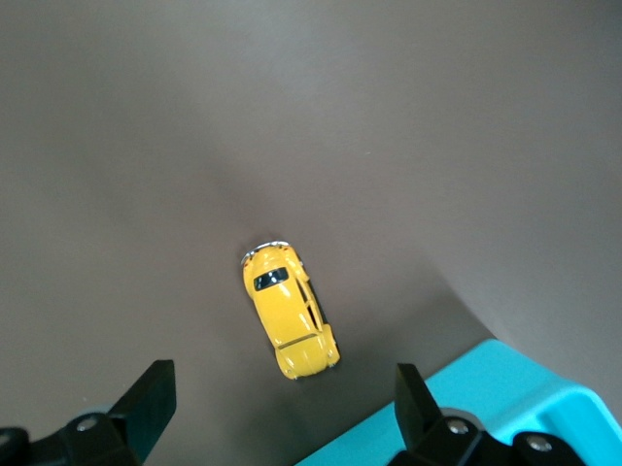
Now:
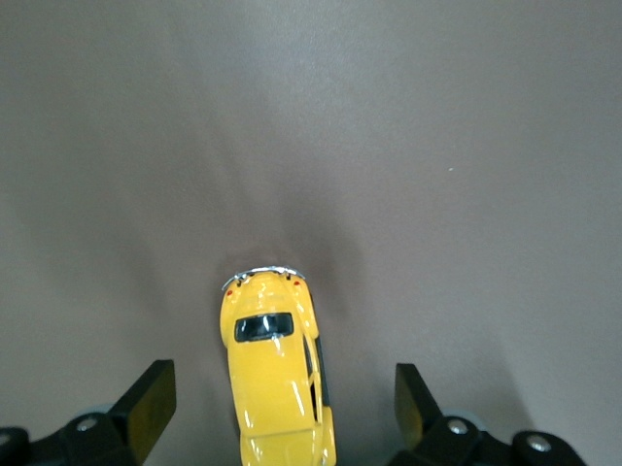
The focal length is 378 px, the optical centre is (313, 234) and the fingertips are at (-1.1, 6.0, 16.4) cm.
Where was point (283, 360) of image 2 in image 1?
[287, 296]
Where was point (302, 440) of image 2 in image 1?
[312, 342]
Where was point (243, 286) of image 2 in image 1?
[253, 259]
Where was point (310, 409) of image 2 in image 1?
[311, 322]
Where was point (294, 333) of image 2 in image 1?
[290, 278]
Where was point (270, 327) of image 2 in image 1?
[275, 278]
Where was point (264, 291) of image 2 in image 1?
[267, 258]
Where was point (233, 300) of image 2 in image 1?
[249, 268]
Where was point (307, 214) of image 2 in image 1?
[282, 204]
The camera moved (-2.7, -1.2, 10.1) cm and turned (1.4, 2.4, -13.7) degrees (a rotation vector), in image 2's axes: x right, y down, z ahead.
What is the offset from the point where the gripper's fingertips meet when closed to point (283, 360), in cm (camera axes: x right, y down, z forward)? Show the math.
Match in image 1: (287, 296)
Lens distortion: small
With the camera's turn undone = (287, 296) rotated by (-1.4, -2.4, 13.7) degrees = (256, 296)
Disparity in y = 296 − 360 = -64 px
Pixels from centre = 296 − 234 = 62 px
Depth = (focal length × move down − pixels from centre × move ahead) / disparity = (378 × (-1.2) − 62 × 10.1) / (-64) = (-453.6 − 626.2) / (-64) = -1079.8 / (-64) = 16.9 cm
Right of the camera = (x − centre x) × depth / focal length = (283 − 313) × 16.9 / 378 = -1.3 cm
Down from the camera = (y − centre y) × depth / focal length = (360 − 234) × 16.9 / 378 = 5.6 cm
Offset = (right, down, depth) − fingertips = (-1.3, 5.6, 16.9) − (-1.1, 6.0, 16.4) = (-0.2, -0.4, 0.5) cm
Between the fingers? maybe
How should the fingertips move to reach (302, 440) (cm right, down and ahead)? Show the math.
Match in image 1: (312, 342)
Lens distortion: small
With the camera's turn undone = (312, 342) rotated by (-1.4, -2.4, 13.7) degrees = (269, 347)
Disparity in y = 347 − 440 = -93 px
Pixels from centre = 347 − 234 = 113 px
Depth = (focal length × move down − pixels from centre × move ahead) / disparity = (378 × (-1.2) − 113 × 10.1) / (-93) = (-453.6 − 1141.3) / (-93) = -1594.9 / (-93) = 17.1 cm
Right of the camera = (x − centre x) × depth / focal length = (302 − 313) × 17.1 / 378 = -0.5 cm
Down from the camera = (y − centre y) × depth / focal length = (440 − 234) × 17.1 / 378 = 9.3 cm
Offset = (right, down, depth) − fingertips = (-0.5, 9.3, 17.1) − (-1.1, 6.0, 16.4) = (0.6, 3.3, 0.7) cm
Between the fingers? no
